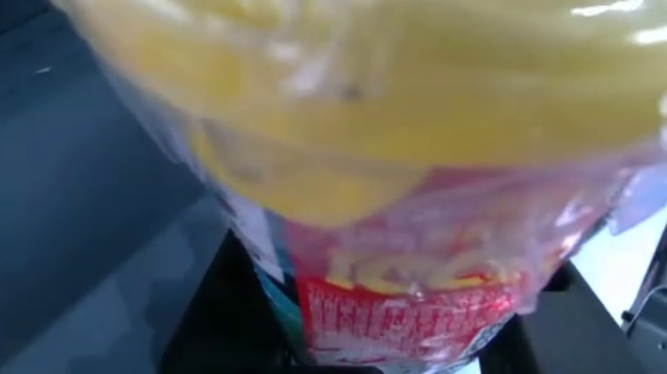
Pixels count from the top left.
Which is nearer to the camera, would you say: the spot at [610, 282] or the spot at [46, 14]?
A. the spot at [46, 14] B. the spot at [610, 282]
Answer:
A
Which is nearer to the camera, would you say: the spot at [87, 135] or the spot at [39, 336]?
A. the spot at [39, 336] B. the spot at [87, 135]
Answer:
A
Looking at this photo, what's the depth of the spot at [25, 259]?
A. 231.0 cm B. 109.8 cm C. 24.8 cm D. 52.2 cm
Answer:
C
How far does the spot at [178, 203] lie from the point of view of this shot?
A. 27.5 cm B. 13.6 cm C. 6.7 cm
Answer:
A
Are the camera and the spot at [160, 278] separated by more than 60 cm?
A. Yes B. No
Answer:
B
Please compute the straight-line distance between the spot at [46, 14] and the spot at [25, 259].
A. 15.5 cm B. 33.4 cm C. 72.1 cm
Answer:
A
